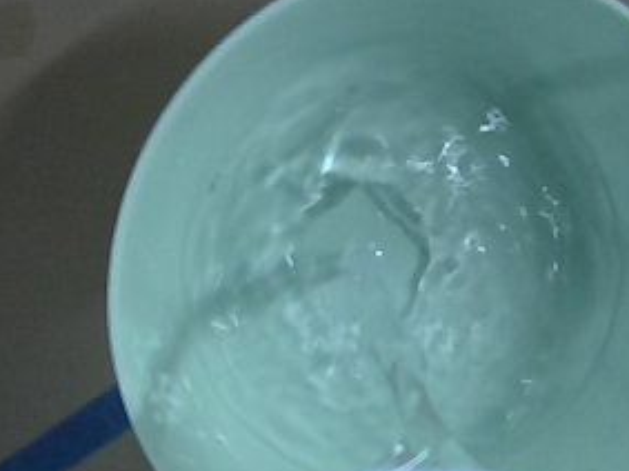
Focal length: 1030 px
the spot at (x=412, y=18) distance to camera:
193 millimeters
range to the spot at (x=414, y=247):
221 millimeters
d(the spot at (x=414, y=247), the spot at (x=421, y=174)):
16 millimeters
distance between the spot at (x=452, y=69) and the spot at (x=412, y=18):
21 millimeters
the spot at (x=452, y=69) distance to camera:
210 millimeters
lens-to-spot at (x=421, y=174) distance:
219 millimeters
the spot at (x=12, y=276) depth:
218 millimeters
